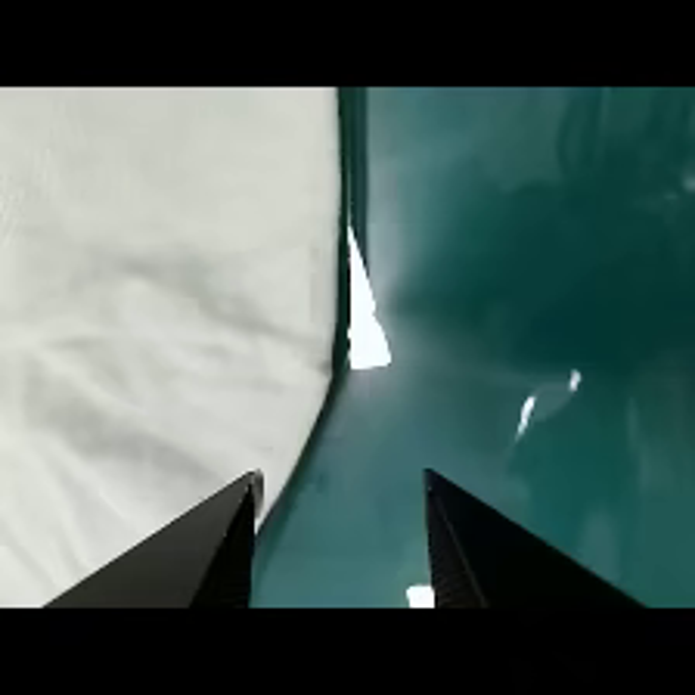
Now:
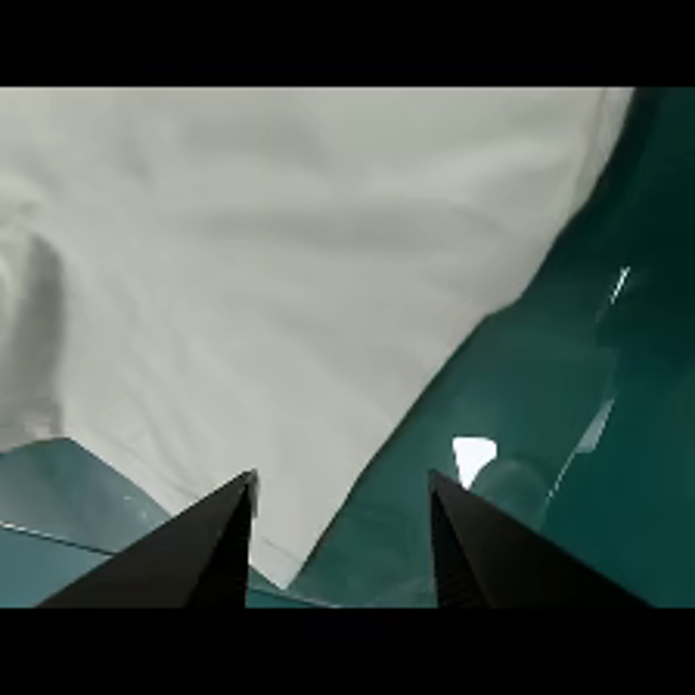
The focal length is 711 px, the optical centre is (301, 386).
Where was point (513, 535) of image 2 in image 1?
on the gripper
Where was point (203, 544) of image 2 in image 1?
on the gripper
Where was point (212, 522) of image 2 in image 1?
on the gripper
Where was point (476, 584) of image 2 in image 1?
on the gripper
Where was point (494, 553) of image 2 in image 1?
on the gripper
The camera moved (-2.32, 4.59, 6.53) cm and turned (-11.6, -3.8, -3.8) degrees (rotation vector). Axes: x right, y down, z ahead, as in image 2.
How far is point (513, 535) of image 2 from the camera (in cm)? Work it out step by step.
Match in image 1: it moves with the camera, so can't triangulate
Depth ≈ 12.9 cm
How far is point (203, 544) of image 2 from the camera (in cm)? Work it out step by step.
Match in image 1: it moves with the camera, so can't triangulate
Depth ≈ 12.8 cm
